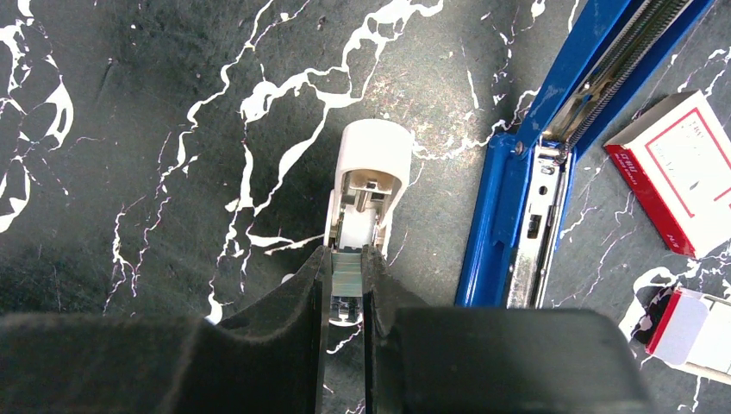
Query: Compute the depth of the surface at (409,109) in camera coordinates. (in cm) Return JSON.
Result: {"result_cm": 17.0}
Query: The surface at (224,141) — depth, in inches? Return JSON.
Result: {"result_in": 6.7}
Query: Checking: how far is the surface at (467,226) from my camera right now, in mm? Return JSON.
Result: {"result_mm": 182}
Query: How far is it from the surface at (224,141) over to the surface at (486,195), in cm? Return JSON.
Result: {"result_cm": 12.2}
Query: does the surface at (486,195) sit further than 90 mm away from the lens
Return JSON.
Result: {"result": true}
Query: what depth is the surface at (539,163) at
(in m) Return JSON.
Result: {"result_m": 0.150}
